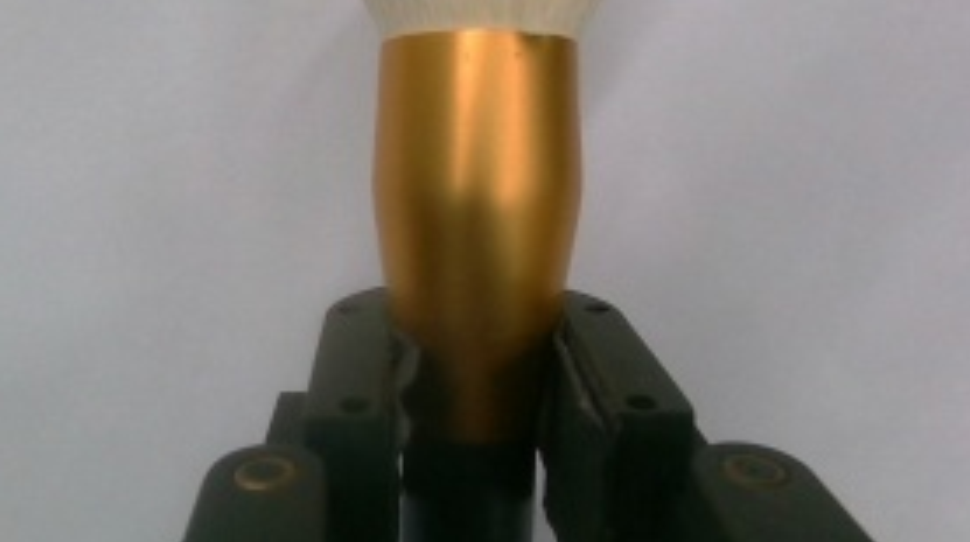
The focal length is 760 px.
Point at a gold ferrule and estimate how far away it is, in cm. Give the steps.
Location: (474, 120)
Edges: (477, 29), (477, 442)
Size in the image = 442 − 29 = 413 px
True size ≈ 4.1 cm
Depth = focal length × true size / size in the image = 760 × 4.1 / 413 = 7.5 cm
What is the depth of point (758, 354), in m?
0.142
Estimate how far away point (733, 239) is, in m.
0.143
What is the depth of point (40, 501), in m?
0.128
